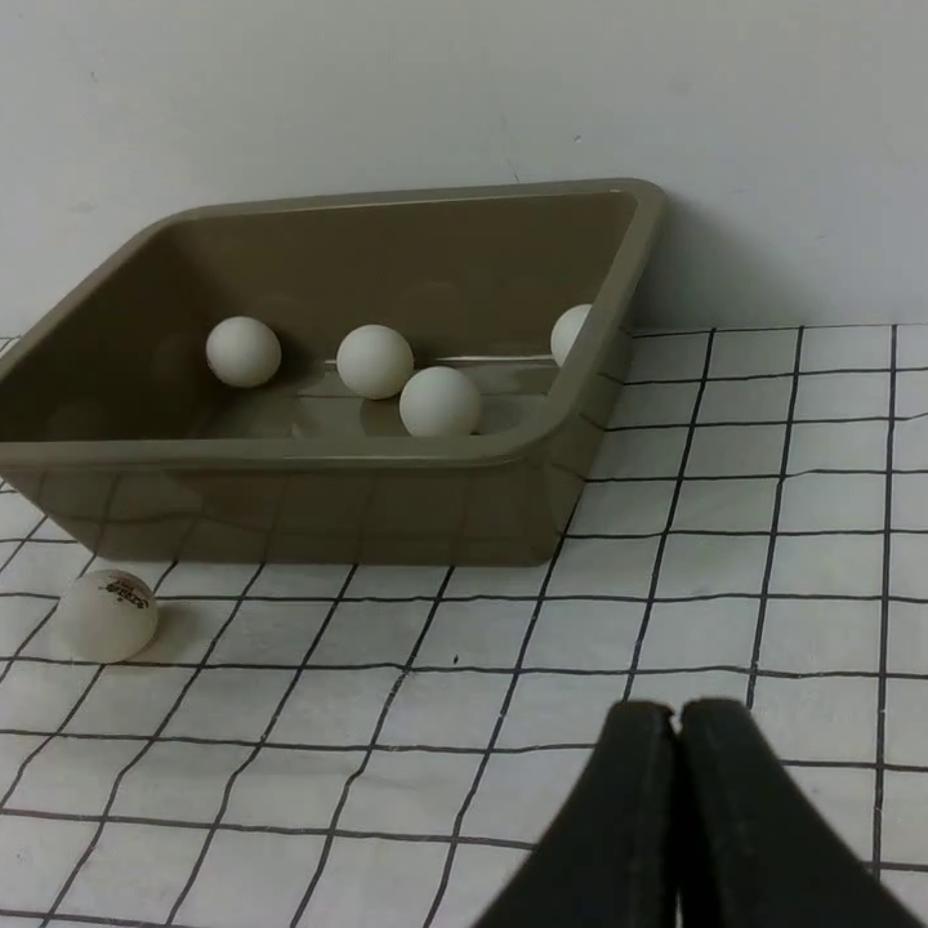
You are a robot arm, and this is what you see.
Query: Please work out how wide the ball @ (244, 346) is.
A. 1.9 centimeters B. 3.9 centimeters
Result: B.
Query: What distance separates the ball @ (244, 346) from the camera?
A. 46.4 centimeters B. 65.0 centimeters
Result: B.
